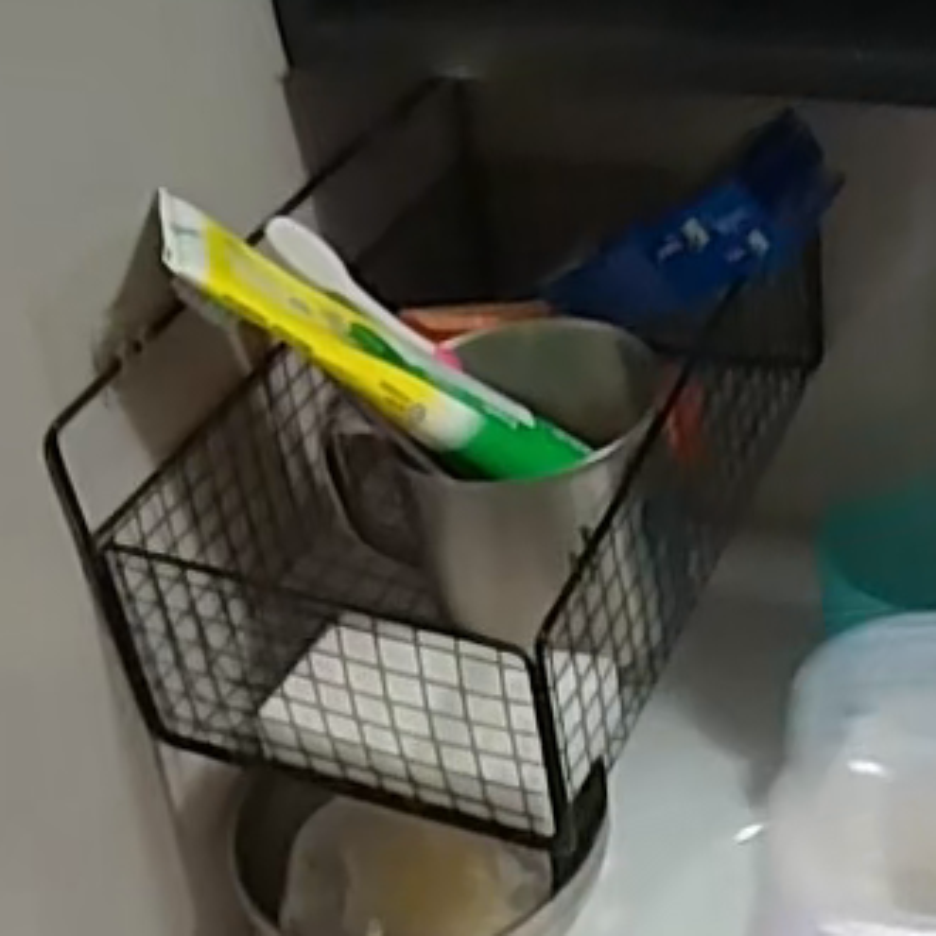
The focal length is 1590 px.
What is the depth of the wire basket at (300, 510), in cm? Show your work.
Opposite edges: (466, 89), (150, 736)
Physical span ≈ 25.0 cm
Apparent span = √((466 - 150)² + (736 - 89)²) = 720 px
Distance = focal length × physical span / apparent span = 1590 × 25.0 / 720 = 55.2 cm
